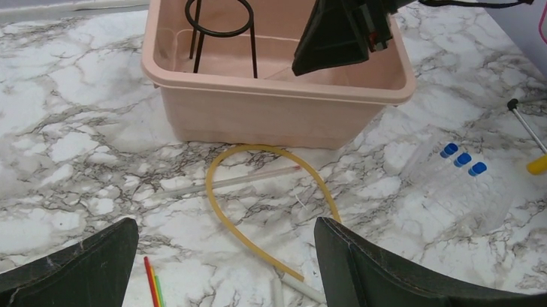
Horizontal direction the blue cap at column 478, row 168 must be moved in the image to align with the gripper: left.
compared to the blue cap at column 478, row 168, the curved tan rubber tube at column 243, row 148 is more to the left in this shot.
